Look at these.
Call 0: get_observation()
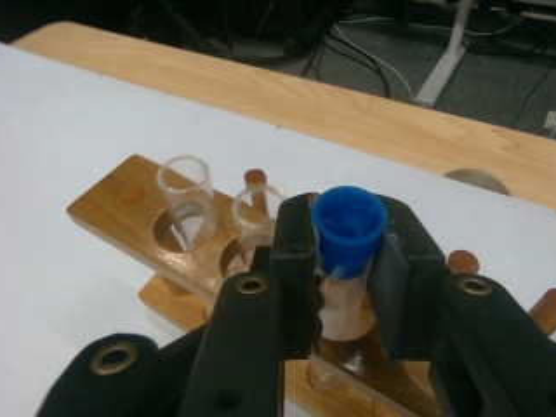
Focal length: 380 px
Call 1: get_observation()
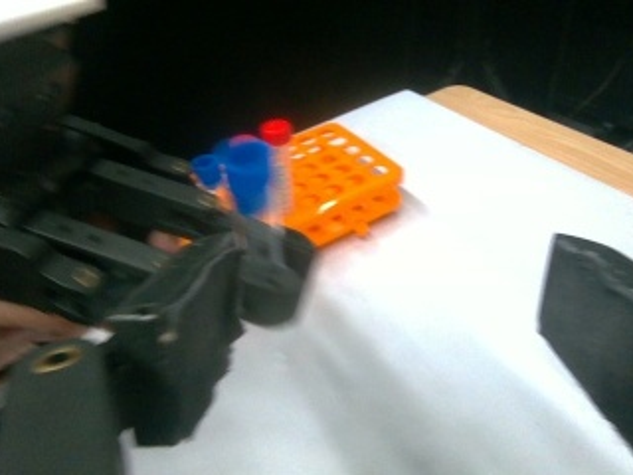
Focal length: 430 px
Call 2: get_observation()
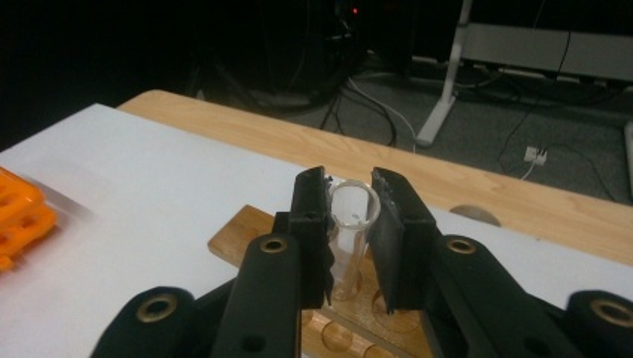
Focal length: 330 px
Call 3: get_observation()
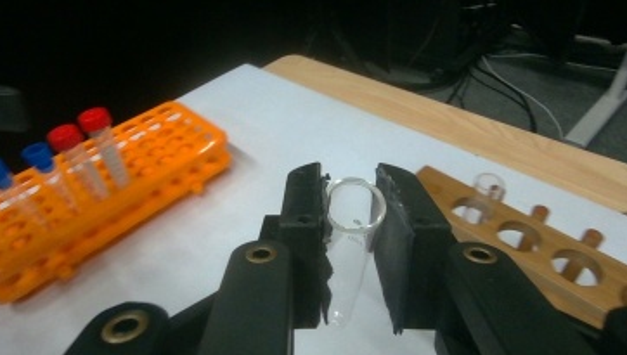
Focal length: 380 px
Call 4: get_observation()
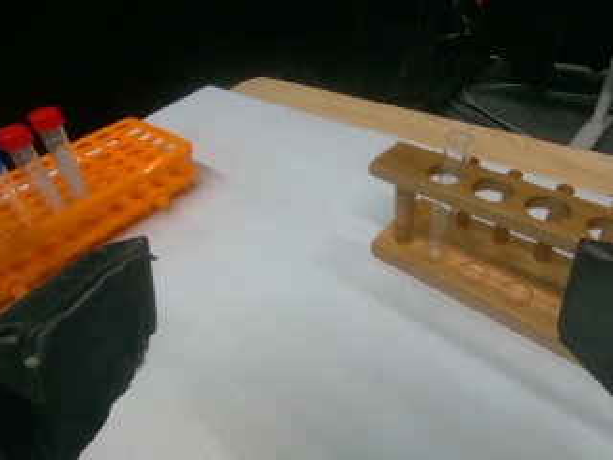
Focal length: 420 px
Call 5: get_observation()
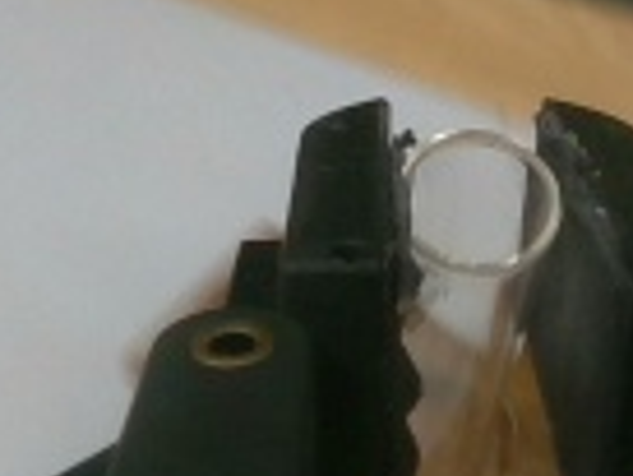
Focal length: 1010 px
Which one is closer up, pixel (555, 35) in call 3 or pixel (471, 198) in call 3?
Pixel (471, 198) in call 3.
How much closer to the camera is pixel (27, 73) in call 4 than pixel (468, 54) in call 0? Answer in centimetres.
57 centimetres.
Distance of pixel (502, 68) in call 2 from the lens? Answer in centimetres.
179 centimetres.
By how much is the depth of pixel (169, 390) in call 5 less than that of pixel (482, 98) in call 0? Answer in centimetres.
123 centimetres.
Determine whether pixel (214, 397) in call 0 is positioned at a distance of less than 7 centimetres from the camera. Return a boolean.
True
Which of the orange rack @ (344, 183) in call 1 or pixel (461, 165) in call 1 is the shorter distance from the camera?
The orange rack @ (344, 183) in call 1.
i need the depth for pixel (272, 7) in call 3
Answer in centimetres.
145 centimetres.
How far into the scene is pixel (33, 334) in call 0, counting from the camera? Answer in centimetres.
21 centimetres.
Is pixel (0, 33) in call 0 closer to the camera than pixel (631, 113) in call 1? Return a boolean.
True
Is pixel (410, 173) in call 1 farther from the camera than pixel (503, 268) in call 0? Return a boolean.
True
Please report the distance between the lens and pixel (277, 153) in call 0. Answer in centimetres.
28 centimetres.
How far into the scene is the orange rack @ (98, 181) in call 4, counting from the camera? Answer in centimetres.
37 centimetres.
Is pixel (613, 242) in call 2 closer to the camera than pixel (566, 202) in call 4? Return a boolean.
False
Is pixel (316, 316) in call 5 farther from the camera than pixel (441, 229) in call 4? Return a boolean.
False
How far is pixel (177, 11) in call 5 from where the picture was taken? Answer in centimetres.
36 centimetres.
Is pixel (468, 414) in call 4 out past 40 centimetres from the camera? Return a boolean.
False
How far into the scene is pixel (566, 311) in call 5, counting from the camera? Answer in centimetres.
9 centimetres.
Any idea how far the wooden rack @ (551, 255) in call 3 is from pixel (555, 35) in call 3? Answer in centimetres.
165 centimetres.
